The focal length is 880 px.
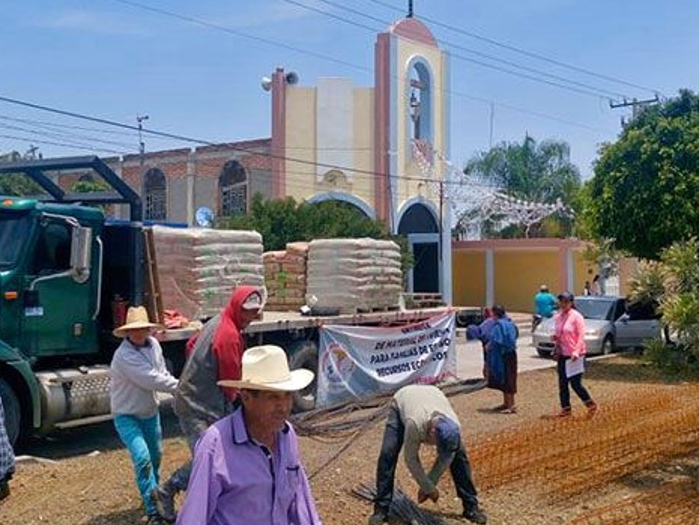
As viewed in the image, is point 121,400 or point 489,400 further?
point 489,400

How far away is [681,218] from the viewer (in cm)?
1612

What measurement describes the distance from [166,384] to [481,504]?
276cm

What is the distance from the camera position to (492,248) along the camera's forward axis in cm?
3874

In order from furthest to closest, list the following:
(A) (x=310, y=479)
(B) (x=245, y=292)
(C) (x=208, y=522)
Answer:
(A) (x=310, y=479)
(B) (x=245, y=292)
(C) (x=208, y=522)

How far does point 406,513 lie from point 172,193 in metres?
28.1

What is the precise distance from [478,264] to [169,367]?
1212 inches

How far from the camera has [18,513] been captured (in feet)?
21.8

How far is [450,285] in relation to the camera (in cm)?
3300

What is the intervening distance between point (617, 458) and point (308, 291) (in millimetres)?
5208

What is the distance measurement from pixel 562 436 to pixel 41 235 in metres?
6.19

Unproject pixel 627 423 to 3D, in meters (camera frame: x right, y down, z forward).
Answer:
(3.51, 2.03, 11.21)

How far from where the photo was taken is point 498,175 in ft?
161

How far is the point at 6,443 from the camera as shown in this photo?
15.6 ft

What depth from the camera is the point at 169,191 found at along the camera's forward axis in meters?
33.6

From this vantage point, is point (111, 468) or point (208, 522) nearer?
point (208, 522)

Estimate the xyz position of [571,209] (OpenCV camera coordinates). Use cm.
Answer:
(1082, -256, 4324)

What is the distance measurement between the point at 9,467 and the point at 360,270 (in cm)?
803

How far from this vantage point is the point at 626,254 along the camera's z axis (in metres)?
18.8

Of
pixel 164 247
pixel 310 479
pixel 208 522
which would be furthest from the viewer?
pixel 164 247

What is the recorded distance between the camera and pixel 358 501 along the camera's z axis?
719 centimetres

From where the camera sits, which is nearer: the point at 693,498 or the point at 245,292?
the point at 245,292

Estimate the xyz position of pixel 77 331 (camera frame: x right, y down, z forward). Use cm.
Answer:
(-293, 74, 939)
